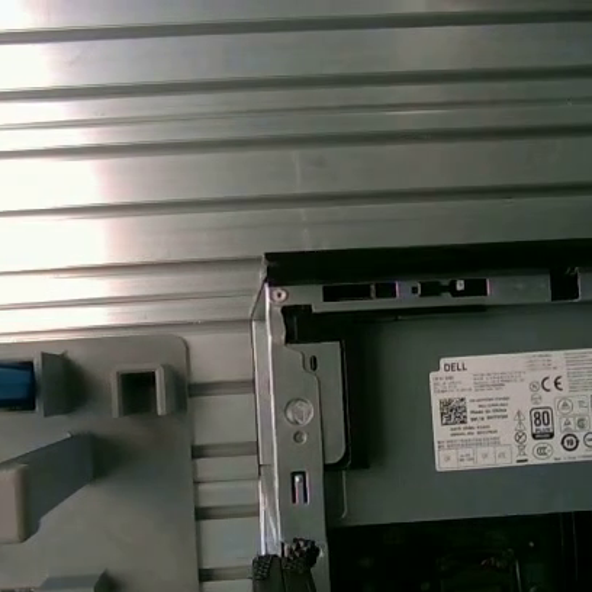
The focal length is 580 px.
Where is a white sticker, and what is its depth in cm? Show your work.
Pixel: (512, 409)
Opposite edges: (527, 353), (535, 463)
Size in the image = sqrt((535 - 527)^2 + (463 - 353)^2) = 110 px
Real size: about 4.2 cm
Distance = focal length * real size / size in the image = 580 * 4.2 / 110 = 22.1 cm
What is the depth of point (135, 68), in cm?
37.4
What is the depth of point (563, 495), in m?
0.216
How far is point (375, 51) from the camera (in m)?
0.378
